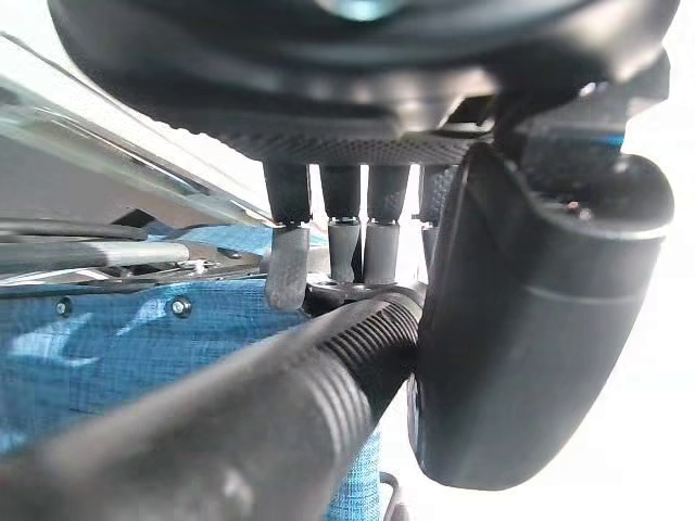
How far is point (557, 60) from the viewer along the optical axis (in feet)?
0.170

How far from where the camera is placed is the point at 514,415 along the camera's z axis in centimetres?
7.1

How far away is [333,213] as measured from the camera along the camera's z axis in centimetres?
14.9

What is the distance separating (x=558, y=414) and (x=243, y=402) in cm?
6.5

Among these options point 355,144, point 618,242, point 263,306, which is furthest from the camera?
point 263,306

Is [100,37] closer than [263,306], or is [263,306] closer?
[100,37]

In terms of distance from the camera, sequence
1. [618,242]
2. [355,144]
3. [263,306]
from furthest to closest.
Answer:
[263,306], [355,144], [618,242]

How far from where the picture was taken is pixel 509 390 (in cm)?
6.7

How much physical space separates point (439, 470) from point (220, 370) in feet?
0.198

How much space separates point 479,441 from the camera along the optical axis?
7.6 cm

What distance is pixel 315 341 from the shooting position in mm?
84

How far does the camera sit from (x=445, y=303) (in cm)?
7.0

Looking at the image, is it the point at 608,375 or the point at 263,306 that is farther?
the point at 263,306

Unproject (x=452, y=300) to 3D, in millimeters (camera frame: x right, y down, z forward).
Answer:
(18, 6, 68)

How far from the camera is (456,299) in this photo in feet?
0.217

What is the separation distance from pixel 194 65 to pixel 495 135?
0.054 meters

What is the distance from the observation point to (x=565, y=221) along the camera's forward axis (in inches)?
2.03

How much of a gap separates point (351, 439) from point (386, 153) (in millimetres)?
76

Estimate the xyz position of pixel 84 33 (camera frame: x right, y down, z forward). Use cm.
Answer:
(-4.6, -3.9, 5.3)

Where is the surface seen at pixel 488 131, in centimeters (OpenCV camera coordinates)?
(2.8, -3.2, 7.4)

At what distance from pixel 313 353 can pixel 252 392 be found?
0.70 inches

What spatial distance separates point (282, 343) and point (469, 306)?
4.6cm

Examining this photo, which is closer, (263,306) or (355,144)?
(355,144)
